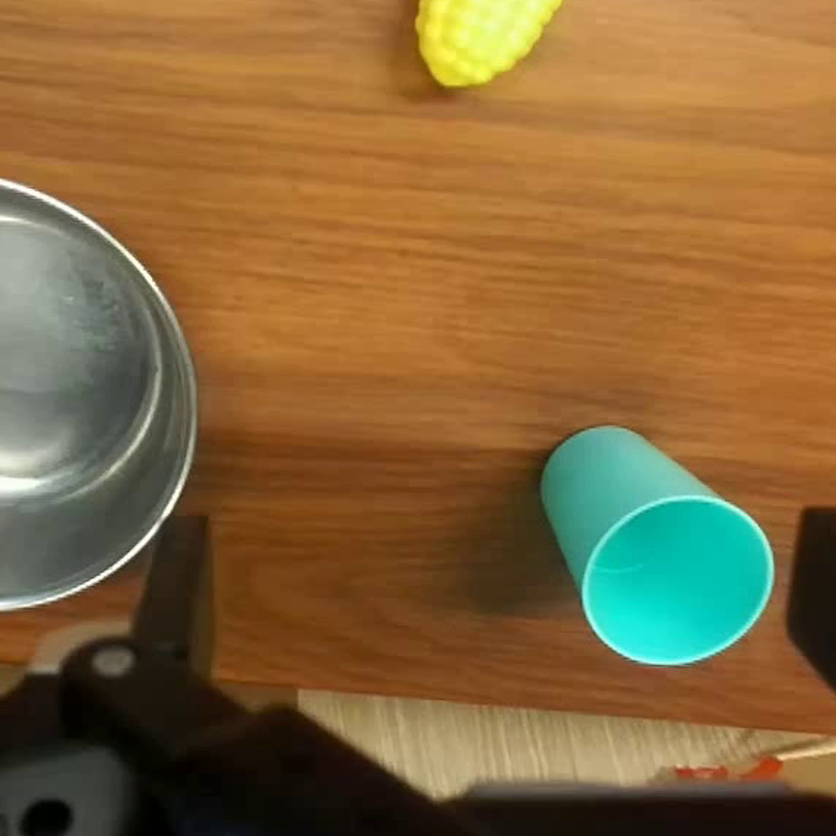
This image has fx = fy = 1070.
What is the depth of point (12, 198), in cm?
28.4
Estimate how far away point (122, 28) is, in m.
0.299
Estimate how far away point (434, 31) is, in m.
0.280
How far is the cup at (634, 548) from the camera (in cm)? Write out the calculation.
Actual size ≈ 7.6 cm
Edges: (540, 479), (745, 630)
Size in pixels = √((745 − 540)² + (630 − 479)²) = 255 px
Depth = focal length × actual size / size in pixels = 1070 × 7.6 / 255 = 31.9 cm
